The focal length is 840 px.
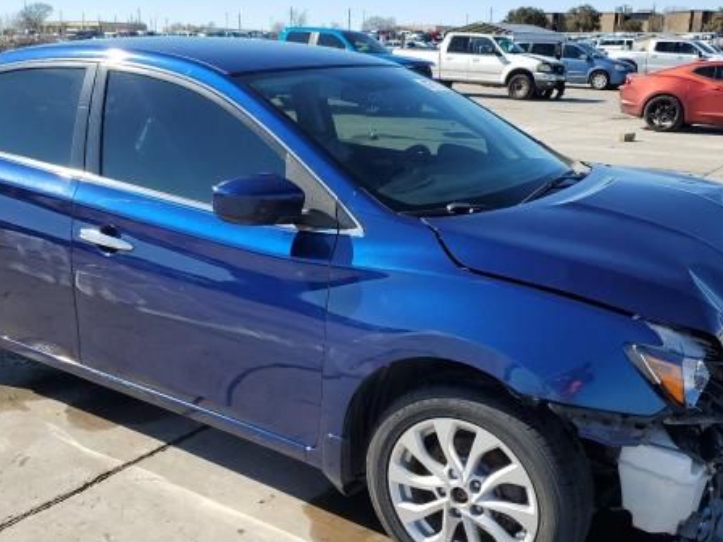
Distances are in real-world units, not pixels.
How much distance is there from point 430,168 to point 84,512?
6.26 ft

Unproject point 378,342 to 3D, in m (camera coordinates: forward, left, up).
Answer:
(2.73, -0.05, -0.23)

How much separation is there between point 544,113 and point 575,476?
62.4ft

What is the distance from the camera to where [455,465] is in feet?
8.94

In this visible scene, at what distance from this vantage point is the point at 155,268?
10.5ft

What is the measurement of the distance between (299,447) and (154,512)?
68cm

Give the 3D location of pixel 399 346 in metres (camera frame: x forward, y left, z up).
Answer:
(2.68, -0.12, -0.24)

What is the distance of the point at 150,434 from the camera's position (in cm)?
389

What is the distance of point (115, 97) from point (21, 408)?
5.46 feet

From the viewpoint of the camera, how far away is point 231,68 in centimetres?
334

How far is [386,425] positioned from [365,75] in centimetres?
171

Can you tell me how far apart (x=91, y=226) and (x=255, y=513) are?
4.34ft

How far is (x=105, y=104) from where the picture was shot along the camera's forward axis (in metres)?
3.52

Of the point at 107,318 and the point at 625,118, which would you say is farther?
the point at 625,118

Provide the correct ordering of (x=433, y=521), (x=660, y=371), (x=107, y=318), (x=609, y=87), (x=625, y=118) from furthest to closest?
(x=609, y=87) > (x=625, y=118) > (x=107, y=318) > (x=433, y=521) > (x=660, y=371)

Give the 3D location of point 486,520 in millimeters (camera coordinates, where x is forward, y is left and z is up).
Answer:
(2712, -403, -804)

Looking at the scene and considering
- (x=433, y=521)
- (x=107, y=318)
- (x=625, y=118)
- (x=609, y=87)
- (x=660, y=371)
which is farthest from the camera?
(x=609, y=87)

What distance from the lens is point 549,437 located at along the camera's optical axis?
8.33ft

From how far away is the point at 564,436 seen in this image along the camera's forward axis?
8.46 feet

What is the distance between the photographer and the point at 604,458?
2.65 metres

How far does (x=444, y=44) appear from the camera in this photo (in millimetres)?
26083

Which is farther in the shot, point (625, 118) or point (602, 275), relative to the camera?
point (625, 118)
